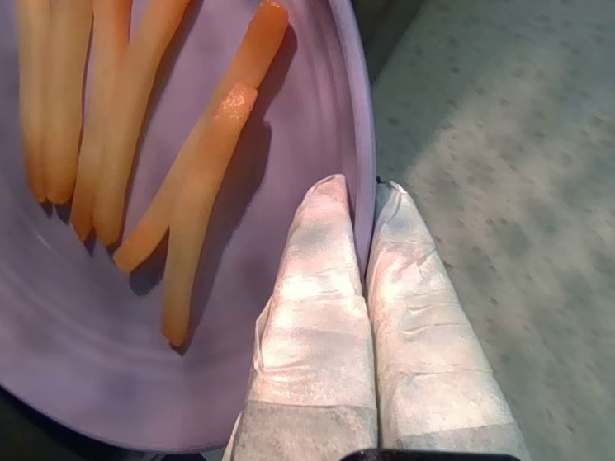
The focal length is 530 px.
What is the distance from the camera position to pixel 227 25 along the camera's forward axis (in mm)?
142

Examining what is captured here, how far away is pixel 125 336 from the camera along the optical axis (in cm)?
19.3

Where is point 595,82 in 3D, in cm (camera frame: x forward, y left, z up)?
(16.7, -9.1, 4.7)

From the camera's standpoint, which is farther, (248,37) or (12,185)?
(12,185)

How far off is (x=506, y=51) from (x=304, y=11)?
82 mm

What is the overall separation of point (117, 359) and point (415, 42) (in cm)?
15.5

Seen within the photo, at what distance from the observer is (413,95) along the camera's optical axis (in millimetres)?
191

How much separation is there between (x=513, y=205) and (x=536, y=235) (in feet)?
0.044

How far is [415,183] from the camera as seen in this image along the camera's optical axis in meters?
0.202

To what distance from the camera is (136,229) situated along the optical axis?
17.7 cm

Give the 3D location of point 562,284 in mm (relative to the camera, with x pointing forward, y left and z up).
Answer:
(190, -91, -20)

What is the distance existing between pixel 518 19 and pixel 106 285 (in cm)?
16.9

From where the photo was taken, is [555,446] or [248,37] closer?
[248,37]

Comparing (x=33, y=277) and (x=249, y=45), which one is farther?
(x=33, y=277)

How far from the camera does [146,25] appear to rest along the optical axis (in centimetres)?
15.1

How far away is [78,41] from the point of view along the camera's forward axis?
0.162 meters

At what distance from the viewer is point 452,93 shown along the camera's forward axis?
186 mm

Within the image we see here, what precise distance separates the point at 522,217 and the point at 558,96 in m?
0.043

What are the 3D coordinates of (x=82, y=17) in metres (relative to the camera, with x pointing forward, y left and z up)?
(0.158, 0.068, 0.064)

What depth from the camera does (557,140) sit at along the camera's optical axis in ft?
0.584
